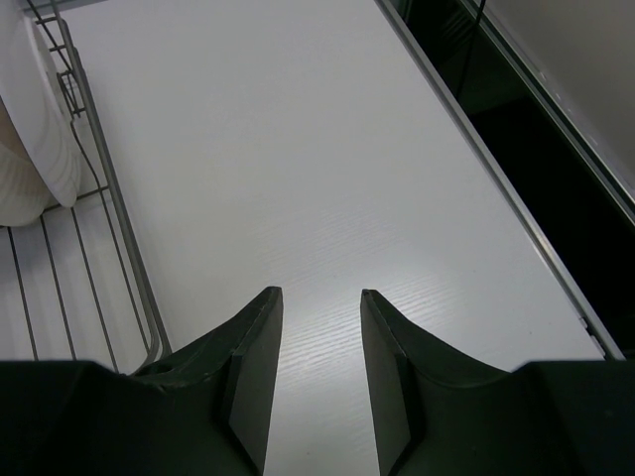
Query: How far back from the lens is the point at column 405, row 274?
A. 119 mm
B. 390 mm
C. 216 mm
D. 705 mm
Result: B
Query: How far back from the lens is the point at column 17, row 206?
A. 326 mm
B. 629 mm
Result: A
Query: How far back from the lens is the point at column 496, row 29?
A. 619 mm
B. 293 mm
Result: A
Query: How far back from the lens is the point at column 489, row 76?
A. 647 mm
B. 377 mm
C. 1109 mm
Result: A
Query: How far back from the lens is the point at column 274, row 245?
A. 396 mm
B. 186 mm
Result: A
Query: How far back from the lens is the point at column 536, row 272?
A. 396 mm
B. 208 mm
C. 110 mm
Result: A
